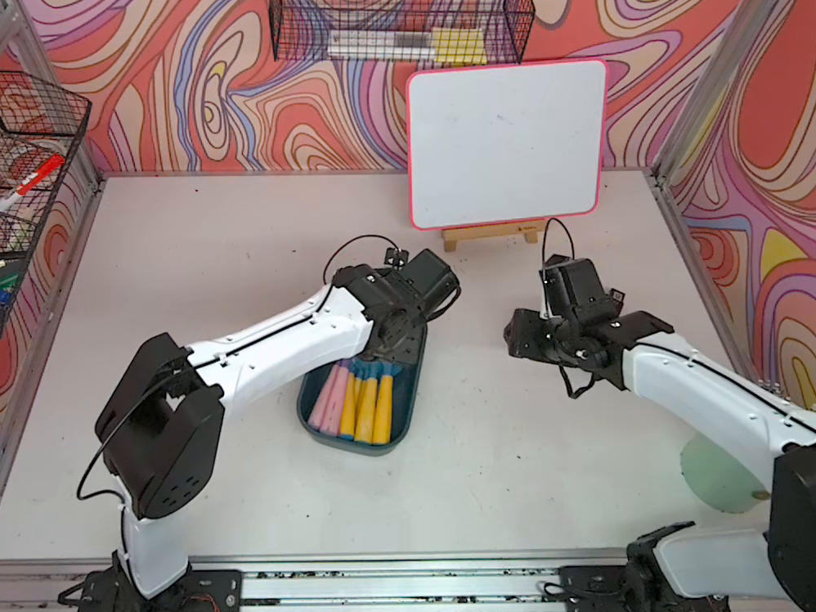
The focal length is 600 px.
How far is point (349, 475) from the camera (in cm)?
85.0
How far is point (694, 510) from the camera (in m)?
0.824
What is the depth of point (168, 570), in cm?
62.2
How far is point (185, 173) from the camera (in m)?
1.264
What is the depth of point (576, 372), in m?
0.957
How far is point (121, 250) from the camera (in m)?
1.340
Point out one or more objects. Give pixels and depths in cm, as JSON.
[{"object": "pink framed whiteboard", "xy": [506, 141], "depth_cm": 102.6}]
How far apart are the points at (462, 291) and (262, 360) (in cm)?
29.0
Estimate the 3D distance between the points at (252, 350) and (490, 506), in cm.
49.8
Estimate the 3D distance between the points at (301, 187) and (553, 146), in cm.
49.9
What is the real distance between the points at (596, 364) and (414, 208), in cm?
48.8
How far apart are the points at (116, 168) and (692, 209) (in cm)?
117.2
